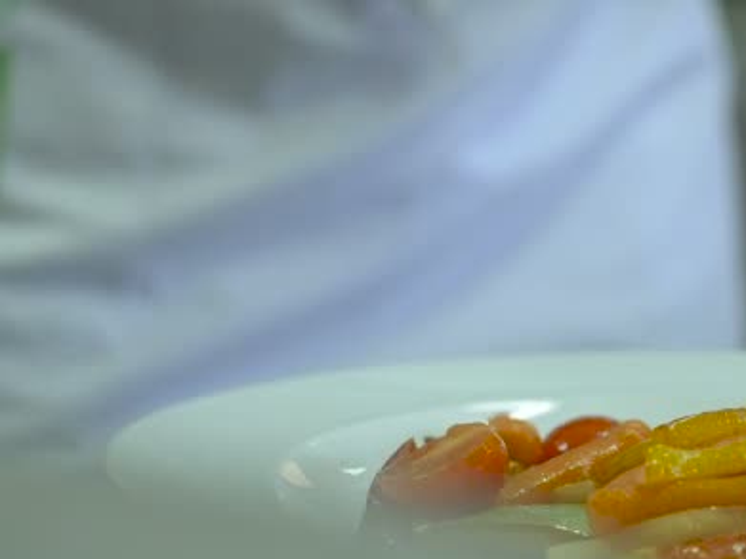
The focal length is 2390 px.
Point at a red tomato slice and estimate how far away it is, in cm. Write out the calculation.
Pixel: (445, 472)
Endpoints: (371, 491), (506, 455)
Span in the image = sqrt((506 - 371)^2 + (491 - 455)^2) = 140 px
Physical span ≈ 3.0 cm
Depth = focal length * physical span / span in the image = 2390 * 3.0 / 140 = 51.2 cm
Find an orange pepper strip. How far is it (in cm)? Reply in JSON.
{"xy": [674, 496], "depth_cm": 49.1}
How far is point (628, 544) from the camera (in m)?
0.48
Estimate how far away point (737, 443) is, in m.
0.51
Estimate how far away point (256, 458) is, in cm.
54.8
